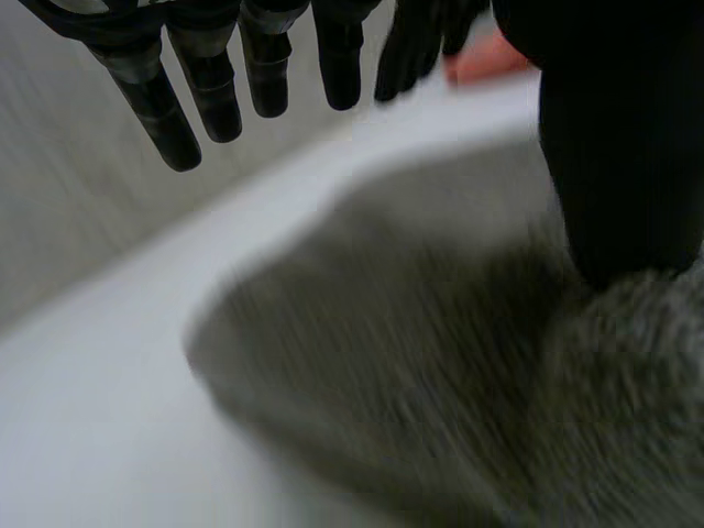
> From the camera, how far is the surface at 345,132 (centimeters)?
67.4
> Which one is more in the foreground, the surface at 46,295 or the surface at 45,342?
surface at 45,342
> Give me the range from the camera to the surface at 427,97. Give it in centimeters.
63.1
